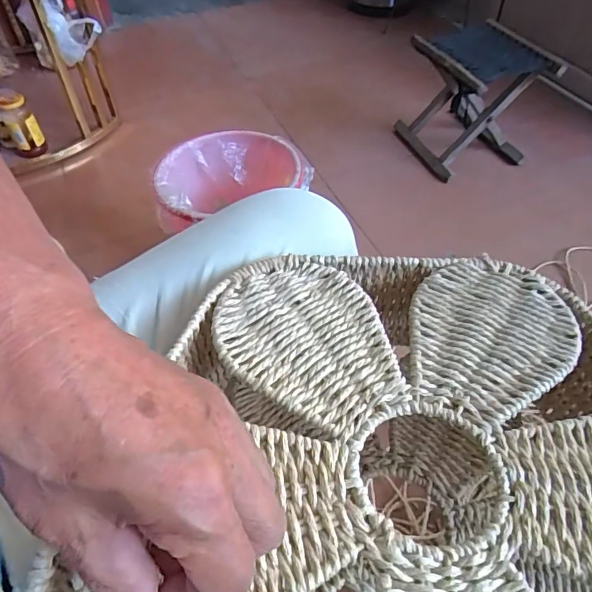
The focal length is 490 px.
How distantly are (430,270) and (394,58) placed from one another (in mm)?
1343

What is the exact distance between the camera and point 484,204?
3.900 feet

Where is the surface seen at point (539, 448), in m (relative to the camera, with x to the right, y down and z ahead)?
(0.138, 0.087, 0.276)

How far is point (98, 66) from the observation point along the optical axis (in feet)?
4.588

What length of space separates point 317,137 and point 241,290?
122.4 centimetres

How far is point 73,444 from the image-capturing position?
16.5 cm

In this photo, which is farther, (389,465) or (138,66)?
(138,66)

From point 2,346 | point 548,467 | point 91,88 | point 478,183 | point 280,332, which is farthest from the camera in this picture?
point 91,88

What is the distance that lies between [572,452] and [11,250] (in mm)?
299

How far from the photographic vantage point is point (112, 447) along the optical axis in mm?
165

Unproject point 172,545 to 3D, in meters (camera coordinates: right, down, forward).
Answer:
(-0.044, 0.089, 0.174)

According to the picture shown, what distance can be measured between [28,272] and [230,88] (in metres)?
1.509

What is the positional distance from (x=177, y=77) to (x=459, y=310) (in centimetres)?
160.8

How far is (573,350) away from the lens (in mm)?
318

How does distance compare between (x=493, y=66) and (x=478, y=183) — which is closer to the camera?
(x=493, y=66)

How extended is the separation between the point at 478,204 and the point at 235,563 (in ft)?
3.808

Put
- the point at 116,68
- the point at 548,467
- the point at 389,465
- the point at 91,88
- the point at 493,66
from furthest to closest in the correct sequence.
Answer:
the point at 116,68 → the point at 91,88 → the point at 493,66 → the point at 389,465 → the point at 548,467

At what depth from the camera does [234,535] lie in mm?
183

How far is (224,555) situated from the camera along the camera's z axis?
17.9 centimetres

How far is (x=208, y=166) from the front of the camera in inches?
35.47

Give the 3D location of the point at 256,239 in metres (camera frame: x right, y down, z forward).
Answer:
(-0.032, -0.045, 0.393)

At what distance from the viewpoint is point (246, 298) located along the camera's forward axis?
343 millimetres

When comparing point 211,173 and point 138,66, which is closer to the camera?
point 211,173
